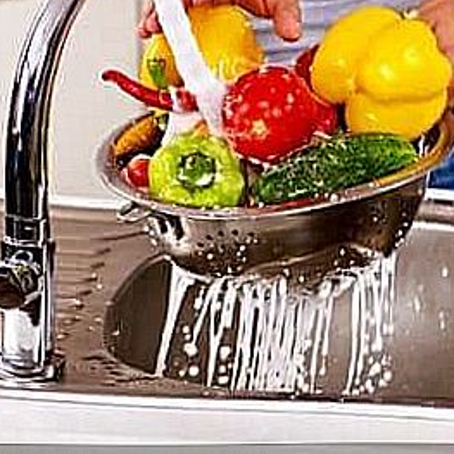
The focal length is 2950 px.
width (the yellow bell pepper near (382, 71)) (m): 0.1
